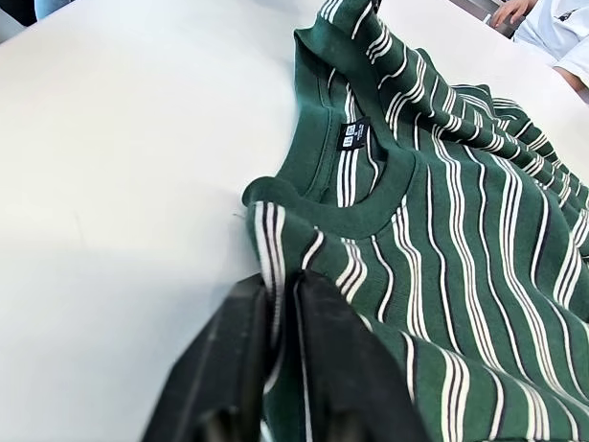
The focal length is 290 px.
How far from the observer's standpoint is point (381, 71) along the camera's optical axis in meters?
0.210

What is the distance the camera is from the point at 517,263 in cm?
16.9

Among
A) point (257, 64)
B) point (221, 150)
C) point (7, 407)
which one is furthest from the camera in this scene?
point (257, 64)

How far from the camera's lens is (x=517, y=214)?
192 millimetres

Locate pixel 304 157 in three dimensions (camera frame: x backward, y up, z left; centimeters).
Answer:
(-16.0, 3.4, -0.5)

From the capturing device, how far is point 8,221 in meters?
0.095

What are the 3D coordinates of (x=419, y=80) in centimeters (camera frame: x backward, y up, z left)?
(-21.5, 10.0, -8.9)

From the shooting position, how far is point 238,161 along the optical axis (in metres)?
0.149

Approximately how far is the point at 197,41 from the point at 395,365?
21.7cm

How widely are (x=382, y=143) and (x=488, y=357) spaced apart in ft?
0.420

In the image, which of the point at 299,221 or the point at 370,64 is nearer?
the point at 299,221

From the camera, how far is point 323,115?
0.183 metres

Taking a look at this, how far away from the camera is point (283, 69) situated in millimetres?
213

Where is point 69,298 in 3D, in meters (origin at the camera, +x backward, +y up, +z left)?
(-0.090, -0.024, 0.070)

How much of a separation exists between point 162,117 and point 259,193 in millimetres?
66

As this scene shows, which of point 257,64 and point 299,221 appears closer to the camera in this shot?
point 299,221

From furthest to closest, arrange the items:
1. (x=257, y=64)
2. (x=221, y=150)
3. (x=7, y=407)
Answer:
1. (x=257, y=64)
2. (x=221, y=150)
3. (x=7, y=407)

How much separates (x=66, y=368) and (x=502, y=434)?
0.138 meters

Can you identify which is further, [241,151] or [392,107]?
[392,107]

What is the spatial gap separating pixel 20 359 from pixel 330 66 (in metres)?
0.225

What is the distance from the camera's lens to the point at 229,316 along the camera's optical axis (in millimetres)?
68

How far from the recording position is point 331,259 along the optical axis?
11.1 cm

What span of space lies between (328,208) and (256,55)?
13.8 cm
